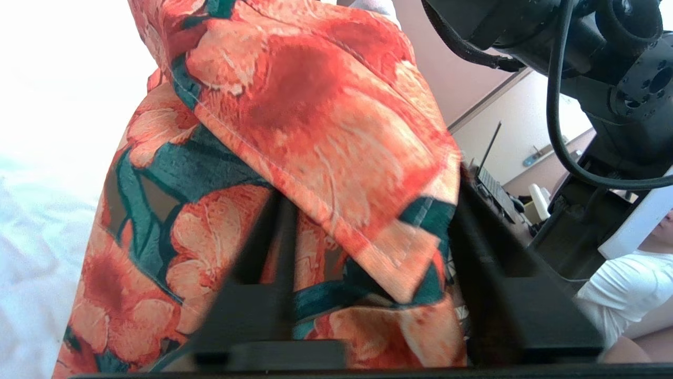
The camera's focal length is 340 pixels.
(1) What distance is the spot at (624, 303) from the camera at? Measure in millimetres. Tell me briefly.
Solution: Somewhere near 958 millimetres.
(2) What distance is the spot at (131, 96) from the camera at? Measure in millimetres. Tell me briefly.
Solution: Somewhere near 583 millimetres.
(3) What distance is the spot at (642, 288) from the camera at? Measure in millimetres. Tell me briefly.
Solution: Somewhere near 939 millimetres.
